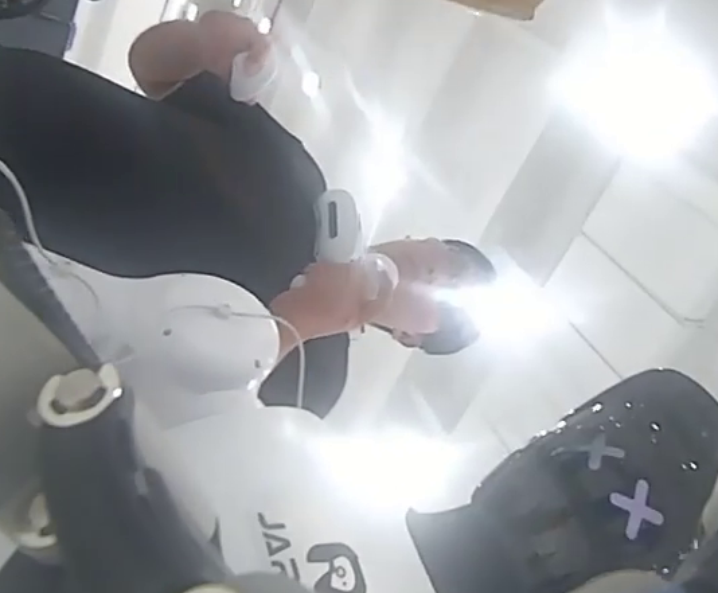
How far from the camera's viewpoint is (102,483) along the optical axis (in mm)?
77

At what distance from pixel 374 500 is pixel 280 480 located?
0.068 m

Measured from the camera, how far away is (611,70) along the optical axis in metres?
5.962

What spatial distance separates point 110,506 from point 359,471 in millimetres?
374

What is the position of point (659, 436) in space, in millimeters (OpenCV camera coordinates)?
(226, 107, 473)

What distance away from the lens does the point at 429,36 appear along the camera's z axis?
20.425ft

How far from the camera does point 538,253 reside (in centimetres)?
682.9

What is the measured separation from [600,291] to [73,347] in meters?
6.787

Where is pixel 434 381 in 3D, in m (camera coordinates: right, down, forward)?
(0.760, 0.837, 6.511)

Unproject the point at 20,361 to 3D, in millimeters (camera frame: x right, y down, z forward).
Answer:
(-42, 8, 87)

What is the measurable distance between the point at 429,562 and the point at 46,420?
14.58 inches

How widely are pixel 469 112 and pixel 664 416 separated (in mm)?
6393

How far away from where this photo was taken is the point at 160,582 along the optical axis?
7.3cm

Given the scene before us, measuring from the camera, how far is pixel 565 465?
0.482 m

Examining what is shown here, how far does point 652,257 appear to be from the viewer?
585.4 centimetres

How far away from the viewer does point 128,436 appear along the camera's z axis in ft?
0.268

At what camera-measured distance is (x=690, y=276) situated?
546.3 centimetres

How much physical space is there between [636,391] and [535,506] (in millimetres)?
126
